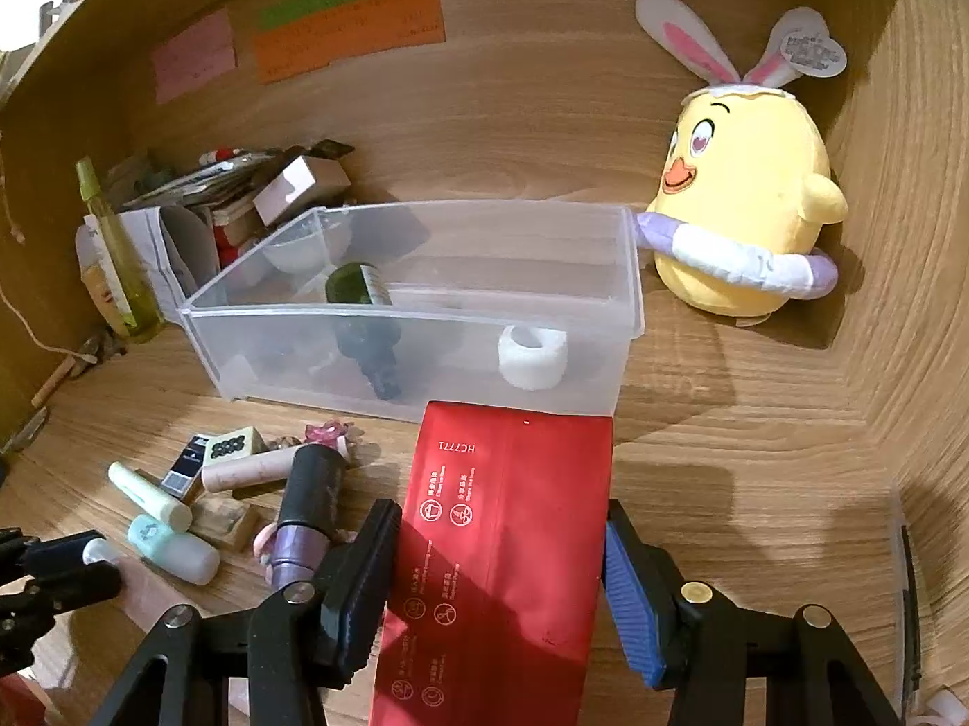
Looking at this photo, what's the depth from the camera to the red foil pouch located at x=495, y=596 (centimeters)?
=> 10.0 centimeters
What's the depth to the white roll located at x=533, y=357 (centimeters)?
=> 17.7 centimeters
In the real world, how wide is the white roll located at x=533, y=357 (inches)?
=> 1.2 inches
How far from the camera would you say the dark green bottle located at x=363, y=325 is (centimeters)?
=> 18.6 centimeters
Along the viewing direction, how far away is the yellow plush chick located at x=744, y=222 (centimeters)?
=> 20.5 centimeters
